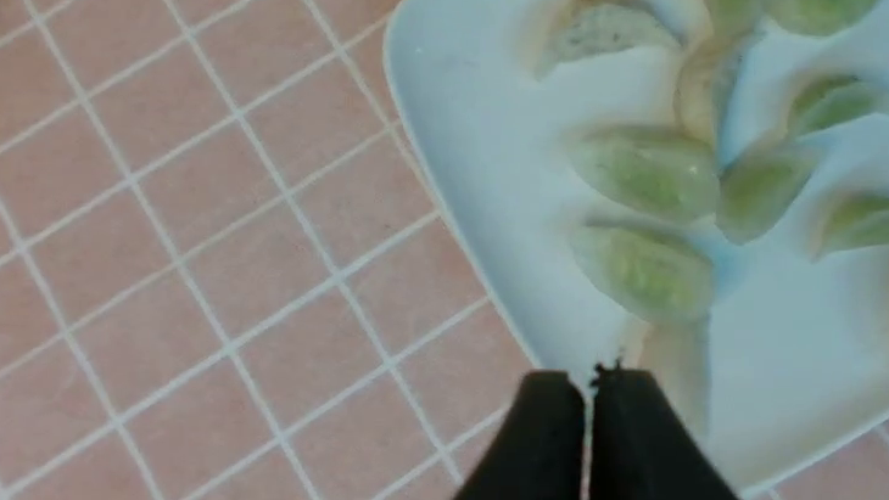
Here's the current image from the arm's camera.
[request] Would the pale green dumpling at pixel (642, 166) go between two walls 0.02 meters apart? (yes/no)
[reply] No.
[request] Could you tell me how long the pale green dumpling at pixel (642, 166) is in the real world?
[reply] Approximately 5.8 centimeters.
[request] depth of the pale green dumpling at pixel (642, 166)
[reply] Approximately 42.5 centimeters.
